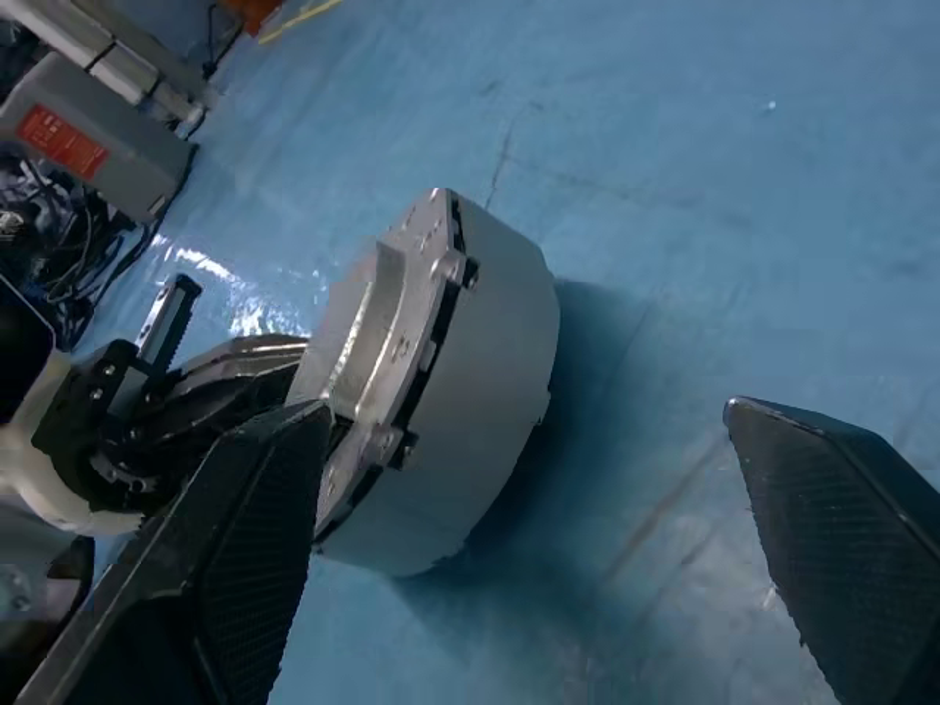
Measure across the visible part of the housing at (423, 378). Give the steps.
True size ≈ 8.4 cm
Edges: (333, 559), (501, 222)
Size in the image = √((501 - 333)² + (559 - 222)²) = 377 px
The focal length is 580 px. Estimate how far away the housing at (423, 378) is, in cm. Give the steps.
Depth = focal length · true size / size in the image = 580 · 8.4 / 377 = 12.9 cm
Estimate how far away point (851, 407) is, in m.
0.107
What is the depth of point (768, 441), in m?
0.085
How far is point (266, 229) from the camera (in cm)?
38.2
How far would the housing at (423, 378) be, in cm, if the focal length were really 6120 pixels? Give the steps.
Depth = focal length · true size / size in the image = 6120 · 8.4 / 377 = 136.4 cm
